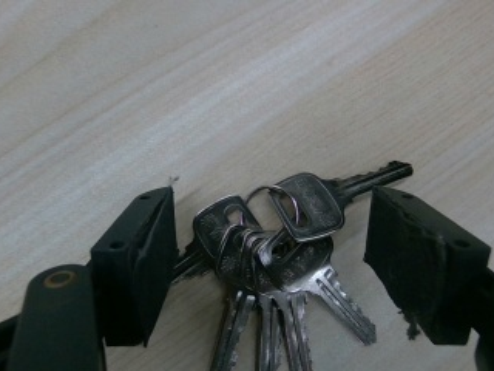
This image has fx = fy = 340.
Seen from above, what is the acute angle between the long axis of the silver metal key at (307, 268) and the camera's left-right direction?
34°.
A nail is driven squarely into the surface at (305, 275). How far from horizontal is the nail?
78°.
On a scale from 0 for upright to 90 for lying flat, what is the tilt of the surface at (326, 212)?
68°.
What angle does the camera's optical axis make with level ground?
84°.
